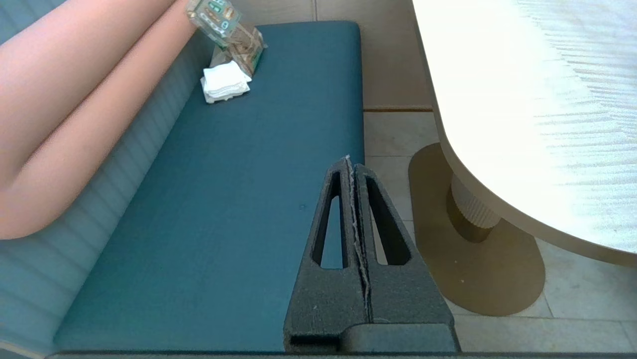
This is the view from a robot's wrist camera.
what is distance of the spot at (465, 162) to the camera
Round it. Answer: I'd estimate 33 centimeters.
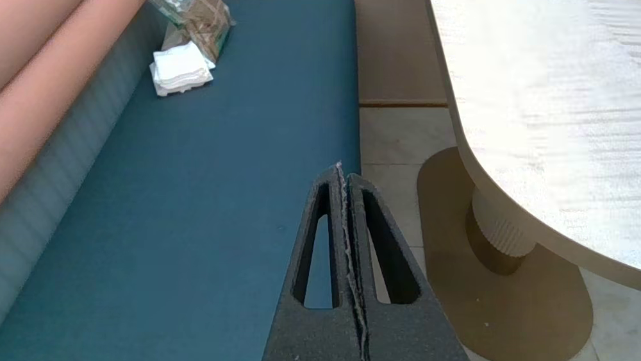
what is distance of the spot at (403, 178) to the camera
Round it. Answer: I'd estimate 144 centimeters.
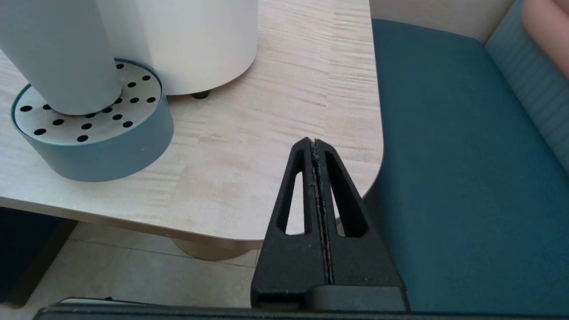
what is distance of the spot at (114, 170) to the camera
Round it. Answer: I'd estimate 25 centimeters.
